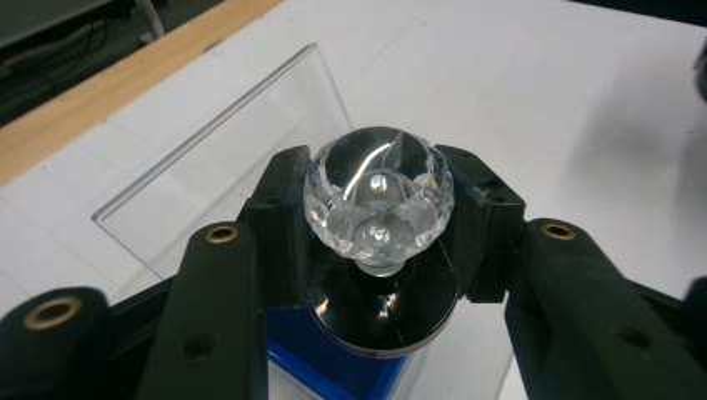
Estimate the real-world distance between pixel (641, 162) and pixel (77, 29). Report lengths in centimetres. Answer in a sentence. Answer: Pixel (77, 29) lies at a distance from pixel (641, 162) of about 206.8 centimetres.
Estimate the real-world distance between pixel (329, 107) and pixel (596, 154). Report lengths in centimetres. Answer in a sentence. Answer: Pixel (596, 154) lies at a distance from pixel (329, 107) of about 20.4 centimetres.
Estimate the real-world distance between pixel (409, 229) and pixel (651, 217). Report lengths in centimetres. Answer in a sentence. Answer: Pixel (651, 217) lies at a distance from pixel (409, 229) of about 23.8 centimetres.
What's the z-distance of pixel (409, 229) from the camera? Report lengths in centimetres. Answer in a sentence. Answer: The distance between the lens and pixel (409, 229) is 8.2 centimetres.
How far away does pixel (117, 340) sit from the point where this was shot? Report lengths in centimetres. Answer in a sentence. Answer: The depth of pixel (117, 340) is 6.4 centimetres.
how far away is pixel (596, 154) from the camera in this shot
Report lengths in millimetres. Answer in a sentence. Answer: The estimated depth of pixel (596, 154) from the camera is 270 millimetres.
